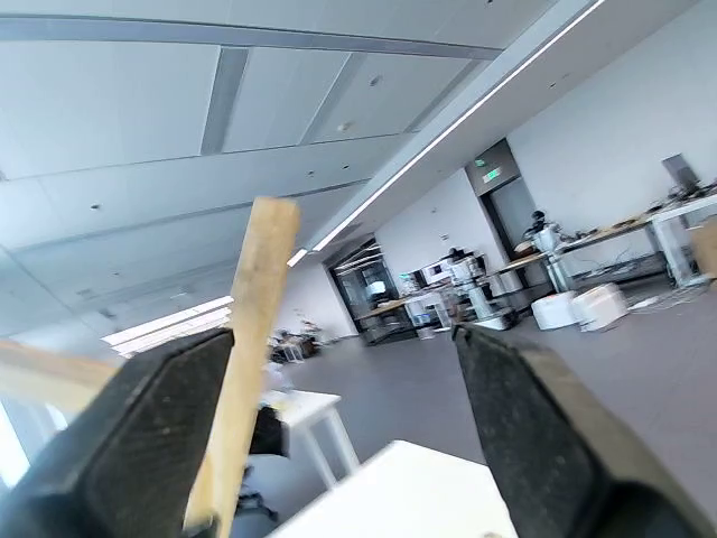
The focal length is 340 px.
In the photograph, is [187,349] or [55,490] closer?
[55,490]

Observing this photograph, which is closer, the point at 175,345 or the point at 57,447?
the point at 57,447

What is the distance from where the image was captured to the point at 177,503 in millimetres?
71

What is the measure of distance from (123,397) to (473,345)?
3.04 inches

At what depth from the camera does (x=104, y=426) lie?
5.9cm

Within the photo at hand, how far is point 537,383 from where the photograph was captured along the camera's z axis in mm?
64

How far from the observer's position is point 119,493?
60 millimetres

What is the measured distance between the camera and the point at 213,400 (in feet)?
0.28

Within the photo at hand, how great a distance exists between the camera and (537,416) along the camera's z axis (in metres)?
0.06

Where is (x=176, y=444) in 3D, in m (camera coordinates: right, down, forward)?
(-0.036, 0.031, 0.069)

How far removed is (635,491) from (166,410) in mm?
79

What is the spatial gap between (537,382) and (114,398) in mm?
80

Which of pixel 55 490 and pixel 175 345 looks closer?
pixel 55 490

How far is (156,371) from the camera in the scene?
2.68 inches

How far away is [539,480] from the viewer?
2.48 inches

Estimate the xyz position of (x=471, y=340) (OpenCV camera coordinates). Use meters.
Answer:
(0.030, 0.012, 0.088)

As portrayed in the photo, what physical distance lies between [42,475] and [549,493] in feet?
0.28

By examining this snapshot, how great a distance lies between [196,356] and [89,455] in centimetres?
2.6

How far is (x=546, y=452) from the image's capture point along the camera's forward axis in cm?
6.1

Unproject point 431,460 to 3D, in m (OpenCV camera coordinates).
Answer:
(0.156, 0.336, 0.689)
